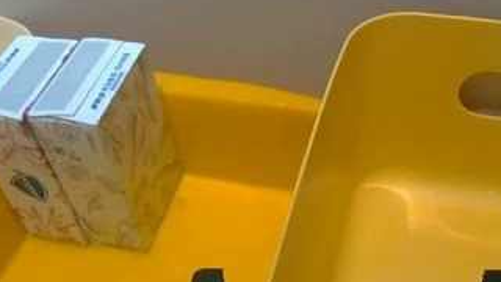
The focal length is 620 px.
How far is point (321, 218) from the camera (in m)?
0.285
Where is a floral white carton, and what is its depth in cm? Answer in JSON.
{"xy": [99, 122], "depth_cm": 27.2}
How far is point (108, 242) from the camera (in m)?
0.340
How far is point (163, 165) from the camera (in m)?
0.351
